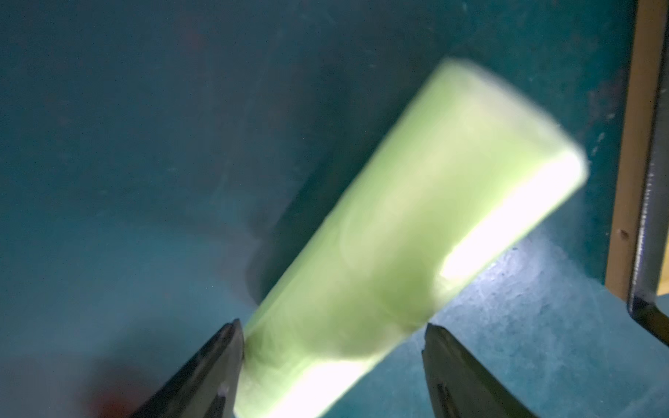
Query: What distance separates the point at (291, 232) from the camera?
Result: about 11.7cm
Query: In this image, is the point at (221, 341) over 20cm away from the camera?
Result: no
Query: Is the point at (133, 46) nearer than 20cm to the camera or not?
Result: yes
Query: In this image, is the point at (611, 151) over 8cm away from the camera?
Result: yes
Query: Work out how far the point at (349, 82) is from the point at (133, 46).
Result: about 7.7cm
